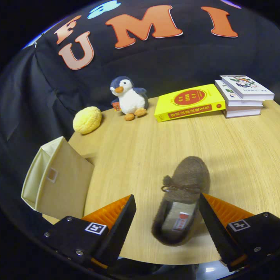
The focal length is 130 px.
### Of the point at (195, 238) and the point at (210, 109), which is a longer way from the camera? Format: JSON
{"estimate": "point at (210, 109)"}

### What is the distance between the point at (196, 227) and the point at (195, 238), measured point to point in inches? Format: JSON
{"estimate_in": 1.2}

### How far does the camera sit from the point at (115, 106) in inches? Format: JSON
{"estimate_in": 23.6}

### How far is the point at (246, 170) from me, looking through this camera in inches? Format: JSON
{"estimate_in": 8.8}

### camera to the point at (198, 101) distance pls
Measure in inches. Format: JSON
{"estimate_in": 15.9}

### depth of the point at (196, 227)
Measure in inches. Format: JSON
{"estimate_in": 7.1}

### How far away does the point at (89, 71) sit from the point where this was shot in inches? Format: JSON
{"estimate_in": 27.8}

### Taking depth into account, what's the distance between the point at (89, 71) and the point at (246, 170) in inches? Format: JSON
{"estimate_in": 39.4}

